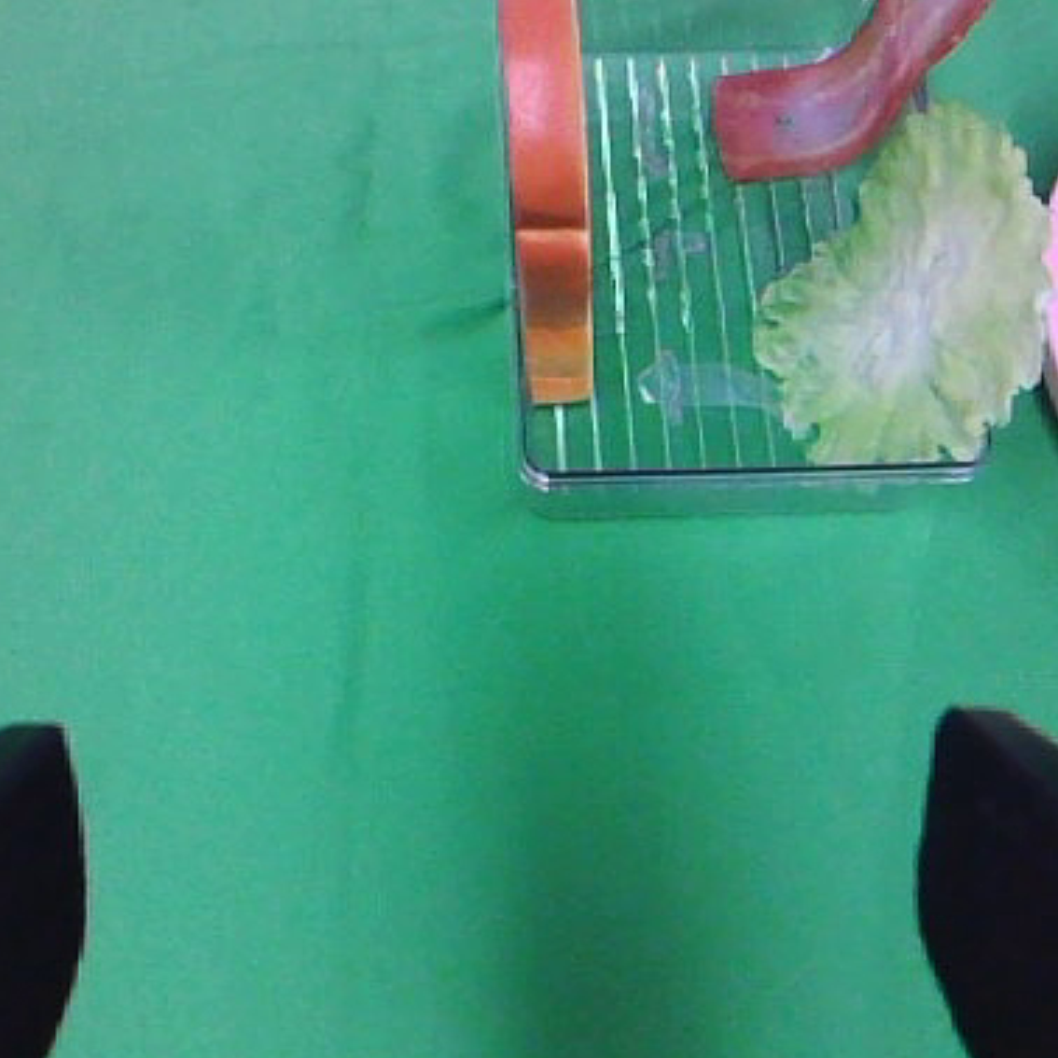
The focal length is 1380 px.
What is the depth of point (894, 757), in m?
0.404
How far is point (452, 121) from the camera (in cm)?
47.7
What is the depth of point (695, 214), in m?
0.468
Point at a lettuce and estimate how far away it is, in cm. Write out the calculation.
Pixel: (899, 342)
Endpoints: (810, 448), (1026, 179)
Apparent size = sqrt((1026 - 810)^2 + (448 - 179)^2) = 345 px
Actual size ≈ 10.3 cm
Depth = focal length * actual size / apparent size = 1380 * 10.3 / 345 = 41.2 cm
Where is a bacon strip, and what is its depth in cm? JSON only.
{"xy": [787, 121], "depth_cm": 47.9}
